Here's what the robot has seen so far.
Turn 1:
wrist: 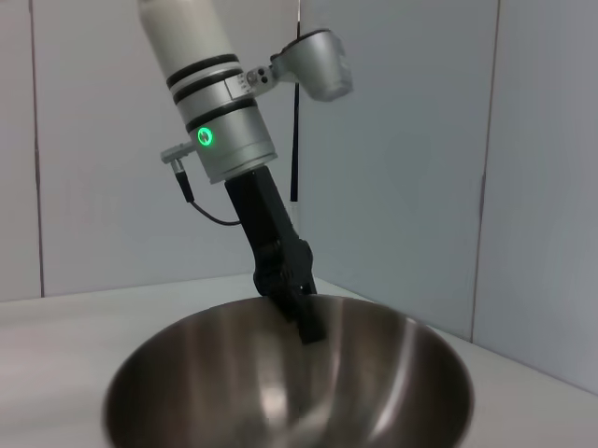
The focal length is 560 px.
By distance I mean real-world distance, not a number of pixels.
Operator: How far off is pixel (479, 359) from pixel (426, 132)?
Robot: ~28.4 centimetres.
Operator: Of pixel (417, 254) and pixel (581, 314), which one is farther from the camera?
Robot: Pixel (417, 254).
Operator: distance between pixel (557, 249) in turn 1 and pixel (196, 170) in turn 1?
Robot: ~54.3 centimetres.
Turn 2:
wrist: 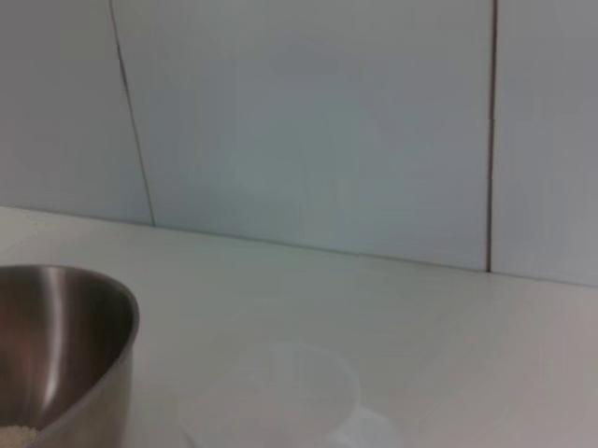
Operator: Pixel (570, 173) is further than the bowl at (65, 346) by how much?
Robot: ~8.5 centimetres.
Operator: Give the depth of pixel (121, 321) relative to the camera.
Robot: ~30.0 centimetres.
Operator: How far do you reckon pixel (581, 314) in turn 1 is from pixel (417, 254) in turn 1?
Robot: ~23.2 centimetres.
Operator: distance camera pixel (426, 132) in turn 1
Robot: ~71.9 centimetres.
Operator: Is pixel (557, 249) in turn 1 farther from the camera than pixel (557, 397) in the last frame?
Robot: Yes.
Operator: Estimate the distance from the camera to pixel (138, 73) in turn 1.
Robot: ~82.4 centimetres.
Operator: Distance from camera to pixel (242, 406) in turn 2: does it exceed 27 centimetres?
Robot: Yes.
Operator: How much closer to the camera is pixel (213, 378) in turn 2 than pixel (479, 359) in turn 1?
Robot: 26.0 centimetres.
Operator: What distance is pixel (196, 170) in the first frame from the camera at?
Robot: ~89.5 centimetres.
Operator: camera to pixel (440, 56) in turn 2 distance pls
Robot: ~44.0 centimetres.
